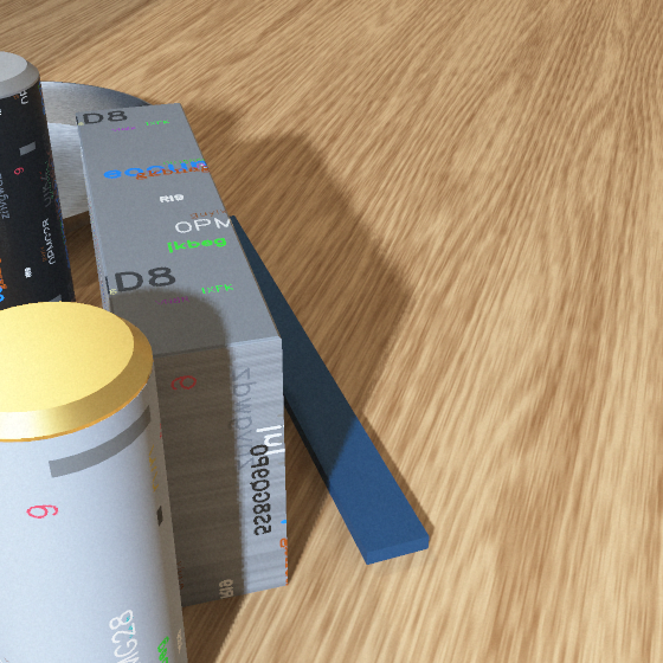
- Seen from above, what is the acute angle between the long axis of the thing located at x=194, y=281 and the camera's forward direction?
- roughly 16°
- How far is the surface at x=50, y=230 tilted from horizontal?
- roughly 90°
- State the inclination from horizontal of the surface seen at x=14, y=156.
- roughly 90°
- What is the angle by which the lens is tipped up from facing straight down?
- roughly 56°
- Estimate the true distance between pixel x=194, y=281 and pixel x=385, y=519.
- roughly 5 inches
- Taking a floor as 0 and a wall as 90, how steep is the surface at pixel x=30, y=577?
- roughly 90°
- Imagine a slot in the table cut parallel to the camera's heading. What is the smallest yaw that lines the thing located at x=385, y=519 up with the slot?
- roughly 20°
